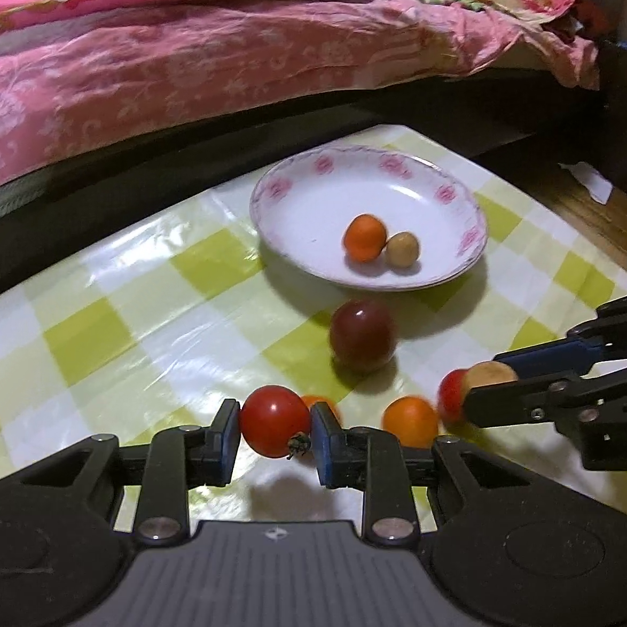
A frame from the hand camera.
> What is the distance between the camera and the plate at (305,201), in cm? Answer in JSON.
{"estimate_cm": 33.2}
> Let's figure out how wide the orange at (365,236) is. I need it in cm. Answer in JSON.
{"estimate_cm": 3.0}
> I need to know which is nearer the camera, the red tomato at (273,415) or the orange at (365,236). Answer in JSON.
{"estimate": "red tomato"}
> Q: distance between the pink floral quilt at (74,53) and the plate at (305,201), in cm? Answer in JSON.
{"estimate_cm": 23.8}
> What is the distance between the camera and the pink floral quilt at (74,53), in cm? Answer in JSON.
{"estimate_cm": 23.7}
